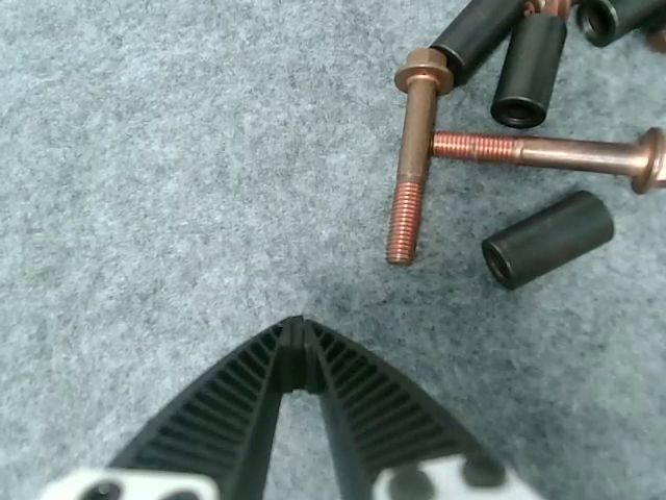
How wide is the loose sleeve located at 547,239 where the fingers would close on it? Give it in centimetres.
1.7 cm
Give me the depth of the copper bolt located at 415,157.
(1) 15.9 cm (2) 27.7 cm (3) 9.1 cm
(1)
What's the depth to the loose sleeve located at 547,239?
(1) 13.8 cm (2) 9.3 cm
(1)
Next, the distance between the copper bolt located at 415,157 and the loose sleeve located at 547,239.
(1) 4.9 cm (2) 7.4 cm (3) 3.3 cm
(1)
